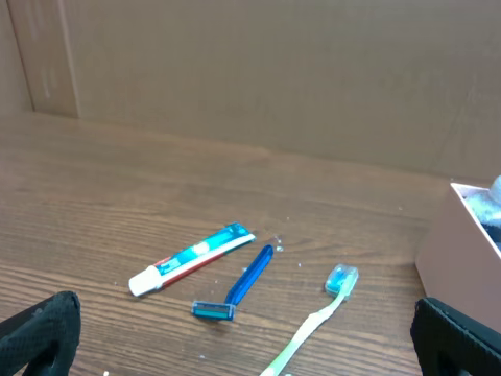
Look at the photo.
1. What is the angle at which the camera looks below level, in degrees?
30
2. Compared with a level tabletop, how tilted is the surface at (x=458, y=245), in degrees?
89
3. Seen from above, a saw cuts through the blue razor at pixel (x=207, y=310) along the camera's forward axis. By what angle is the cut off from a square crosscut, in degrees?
51
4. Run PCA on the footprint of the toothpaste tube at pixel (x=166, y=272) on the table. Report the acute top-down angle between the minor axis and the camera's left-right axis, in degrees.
40
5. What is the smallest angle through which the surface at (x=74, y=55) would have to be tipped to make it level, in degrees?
89
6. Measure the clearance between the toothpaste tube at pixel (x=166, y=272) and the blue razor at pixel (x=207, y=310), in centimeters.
2.2
